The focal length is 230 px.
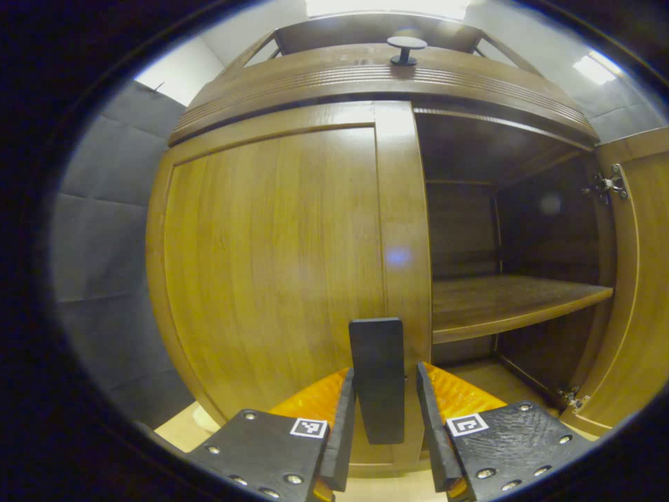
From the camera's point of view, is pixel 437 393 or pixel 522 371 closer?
pixel 437 393

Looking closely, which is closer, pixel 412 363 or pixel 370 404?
pixel 370 404

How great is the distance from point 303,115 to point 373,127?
0.073 meters

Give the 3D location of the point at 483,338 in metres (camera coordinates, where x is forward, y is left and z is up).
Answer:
(0.488, -0.413, -0.290)

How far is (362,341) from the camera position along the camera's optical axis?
11.7cm

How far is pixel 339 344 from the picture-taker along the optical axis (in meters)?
0.170

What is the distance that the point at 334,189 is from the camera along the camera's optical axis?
0.175 m

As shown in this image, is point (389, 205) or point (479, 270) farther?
point (479, 270)

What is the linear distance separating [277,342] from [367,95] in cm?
28.2

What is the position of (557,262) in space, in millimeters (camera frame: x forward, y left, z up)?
(253, -398, -23)

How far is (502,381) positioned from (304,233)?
0.585 meters

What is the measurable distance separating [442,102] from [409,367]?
0.296 m

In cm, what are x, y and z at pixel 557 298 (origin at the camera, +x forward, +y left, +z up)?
(16.3, -26.6, -6.7)

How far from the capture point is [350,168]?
0.173m

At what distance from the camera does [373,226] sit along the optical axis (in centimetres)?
16.9

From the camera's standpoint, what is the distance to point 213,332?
7.45 inches

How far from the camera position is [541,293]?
0.664 feet

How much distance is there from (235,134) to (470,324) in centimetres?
31.4

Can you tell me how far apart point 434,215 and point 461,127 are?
33.7 cm

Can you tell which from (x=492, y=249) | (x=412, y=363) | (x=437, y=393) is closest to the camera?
(x=437, y=393)

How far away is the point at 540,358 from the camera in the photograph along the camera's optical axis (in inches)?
10.30

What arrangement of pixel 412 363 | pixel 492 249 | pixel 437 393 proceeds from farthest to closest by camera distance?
1. pixel 492 249
2. pixel 412 363
3. pixel 437 393

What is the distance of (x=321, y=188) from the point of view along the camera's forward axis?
176 millimetres
